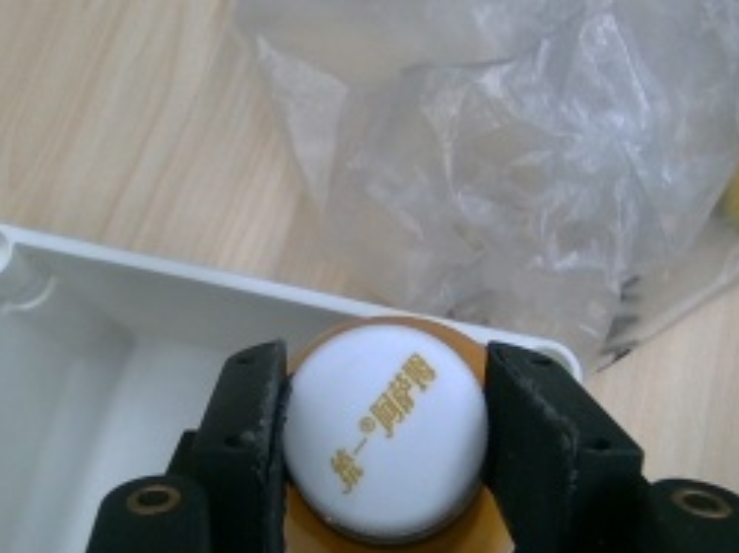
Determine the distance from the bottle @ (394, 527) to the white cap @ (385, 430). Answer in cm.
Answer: 1.4
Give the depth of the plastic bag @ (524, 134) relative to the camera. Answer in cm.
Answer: 19.0
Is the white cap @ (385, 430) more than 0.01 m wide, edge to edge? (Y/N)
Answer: Y
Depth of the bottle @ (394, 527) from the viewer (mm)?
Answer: 92
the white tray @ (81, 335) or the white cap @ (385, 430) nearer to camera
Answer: white cap
